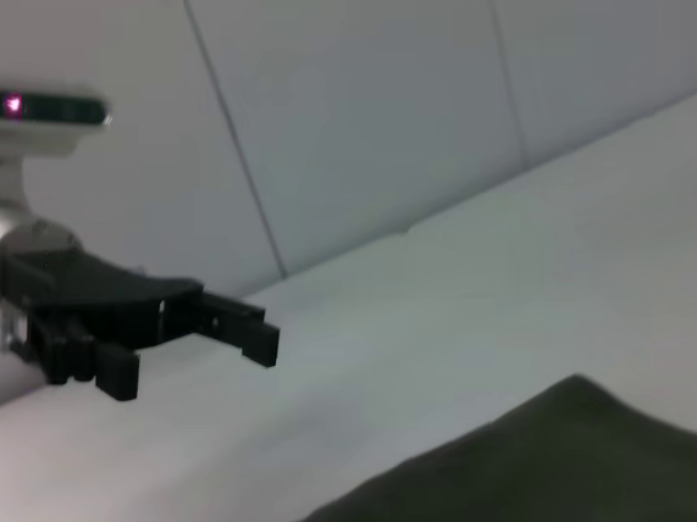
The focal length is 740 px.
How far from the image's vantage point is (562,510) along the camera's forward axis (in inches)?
15.79

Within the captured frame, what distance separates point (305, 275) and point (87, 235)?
0.26m

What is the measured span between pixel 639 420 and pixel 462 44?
62.8cm

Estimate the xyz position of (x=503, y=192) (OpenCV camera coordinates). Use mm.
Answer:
(203, -90, 972)

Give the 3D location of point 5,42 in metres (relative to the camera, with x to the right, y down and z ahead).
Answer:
(-0.342, -0.219, 0.744)

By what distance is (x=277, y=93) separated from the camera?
0.87 m

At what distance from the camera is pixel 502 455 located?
455 millimetres

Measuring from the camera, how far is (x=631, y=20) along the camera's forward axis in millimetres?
1051

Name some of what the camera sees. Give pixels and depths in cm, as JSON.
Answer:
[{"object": "shirt", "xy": [554, 482], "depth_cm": 42.2}]

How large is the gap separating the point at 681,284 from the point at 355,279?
0.35 meters

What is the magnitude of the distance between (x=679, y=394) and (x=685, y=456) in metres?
0.07

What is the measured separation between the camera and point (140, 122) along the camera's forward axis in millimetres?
813

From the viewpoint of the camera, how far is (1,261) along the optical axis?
16.43 inches

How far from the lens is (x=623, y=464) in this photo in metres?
0.42

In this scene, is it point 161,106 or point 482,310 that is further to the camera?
point 161,106

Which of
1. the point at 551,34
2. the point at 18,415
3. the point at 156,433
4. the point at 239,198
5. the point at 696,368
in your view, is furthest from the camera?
the point at 551,34

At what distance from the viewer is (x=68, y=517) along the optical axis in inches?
21.72

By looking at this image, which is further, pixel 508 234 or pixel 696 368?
pixel 508 234
